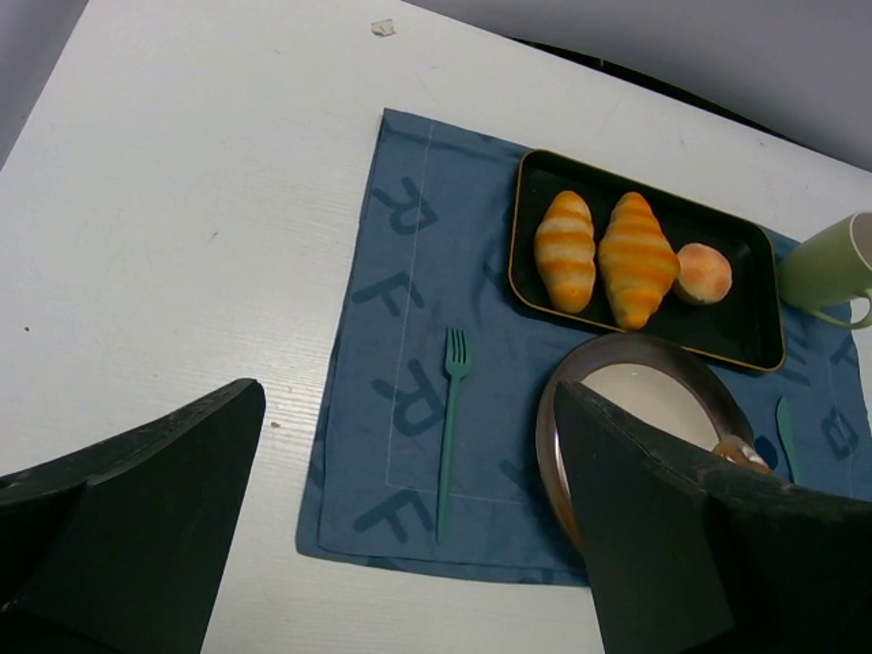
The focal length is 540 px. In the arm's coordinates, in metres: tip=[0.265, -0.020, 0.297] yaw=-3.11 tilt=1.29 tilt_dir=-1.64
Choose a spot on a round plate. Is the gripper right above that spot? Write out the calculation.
Round plate: pixel (636, 371)
Where the gripper would land: (305, 492)
Offset right in the picture ≈ 0.292 m
Offset up in the picture ≈ 0.115 m
Picture right, in the arm's axes = (cos(yaw), sin(yaw)) = (cos(-3.11), sin(-3.11)) = (-1.000, -0.032)
Picture up, in the arm's axes = (-sin(yaw), cos(yaw)) = (0.032, -1.000)
Move = offset right × picture right + offset up × picture up = 0.292 × (-1.000, -0.032) + 0.115 × (0.032, -1.000) = (-0.288, -0.124) m
Target = tip + move = (0.265, -0.020) + (-0.288, -0.124) = (-0.023, -0.144) m
Distance to move = √((-0.288)² + (-0.124)²) = 0.314 m
Lined up (within 0.02 m)? 0.314 ≥ 0.02, so no
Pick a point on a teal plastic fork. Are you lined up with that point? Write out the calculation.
Teal plastic fork: pixel (458, 348)
Where the gripper would land: (305, 492)
Offset right in the picture ≈ 0.120 m
Offset up in the picture ≈ 0.123 m
Picture right, in the arm's axes = (cos(yaw), sin(yaw)) = (cos(-3.11), sin(-3.11)) = (-1.000, -0.032)
Picture up, in the arm's axes = (-sin(yaw), cos(yaw)) = (0.032, -1.000)
Move = offset right × picture right + offset up × picture up = 0.120 × (-1.000, -0.032) + 0.123 × (0.032, -1.000) = (-0.116, -0.127) m
Target = tip + move = (0.265, -0.020) + (-0.116, -0.127) = (0.149, -0.147) m
Distance to move = √((-0.116)² + (-0.127)²) = 0.172 m
Lined up (within 0.02 m)? 0.172 ≥ 0.02, so no
